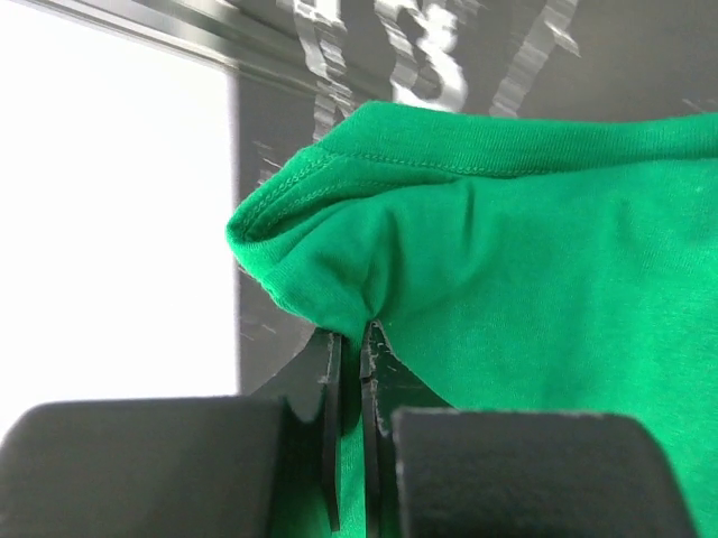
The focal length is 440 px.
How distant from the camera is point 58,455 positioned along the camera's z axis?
3.1 centimetres

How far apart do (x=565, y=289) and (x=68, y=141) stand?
0.239 meters

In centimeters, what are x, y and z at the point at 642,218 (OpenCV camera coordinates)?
(8.9, -1.8, 13.7)

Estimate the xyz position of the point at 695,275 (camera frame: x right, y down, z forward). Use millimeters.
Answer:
(103, 1, 133)

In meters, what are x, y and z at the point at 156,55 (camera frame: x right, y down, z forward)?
(-0.117, -0.124, 0.247)

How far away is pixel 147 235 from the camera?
0.845ft

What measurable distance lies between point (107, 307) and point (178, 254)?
0.051 metres

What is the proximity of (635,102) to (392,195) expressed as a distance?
84 millimetres

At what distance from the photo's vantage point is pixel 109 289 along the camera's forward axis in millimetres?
243

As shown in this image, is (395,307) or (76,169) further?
(76,169)

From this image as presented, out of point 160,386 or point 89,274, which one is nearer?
point 89,274

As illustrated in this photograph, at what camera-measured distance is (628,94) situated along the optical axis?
139 millimetres

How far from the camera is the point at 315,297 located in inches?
4.65

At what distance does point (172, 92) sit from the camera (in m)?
0.257

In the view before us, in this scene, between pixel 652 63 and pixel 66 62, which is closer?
pixel 652 63

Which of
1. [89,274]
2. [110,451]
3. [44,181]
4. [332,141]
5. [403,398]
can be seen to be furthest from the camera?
[89,274]

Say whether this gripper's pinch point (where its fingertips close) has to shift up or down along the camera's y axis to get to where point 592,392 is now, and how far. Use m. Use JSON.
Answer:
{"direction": "down", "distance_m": 0.021}

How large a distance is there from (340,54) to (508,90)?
86 millimetres

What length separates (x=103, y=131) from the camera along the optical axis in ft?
0.759

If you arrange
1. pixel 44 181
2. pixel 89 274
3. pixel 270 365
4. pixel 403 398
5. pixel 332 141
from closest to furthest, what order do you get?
pixel 403 398 → pixel 332 141 → pixel 44 181 → pixel 89 274 → pixel 270 365

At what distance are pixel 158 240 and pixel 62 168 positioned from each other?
6.3 centimetres

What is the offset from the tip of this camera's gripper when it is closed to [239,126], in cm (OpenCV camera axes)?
(-6.9, -10.6, 10.7)

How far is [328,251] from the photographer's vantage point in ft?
0.407

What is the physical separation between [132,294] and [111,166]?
0.239 feet

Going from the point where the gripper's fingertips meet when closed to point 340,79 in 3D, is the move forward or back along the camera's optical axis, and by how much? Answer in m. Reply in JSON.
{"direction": "forward", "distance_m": 0.059}

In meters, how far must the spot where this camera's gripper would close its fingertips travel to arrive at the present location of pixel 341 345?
0.030

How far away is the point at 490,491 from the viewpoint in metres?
0.032
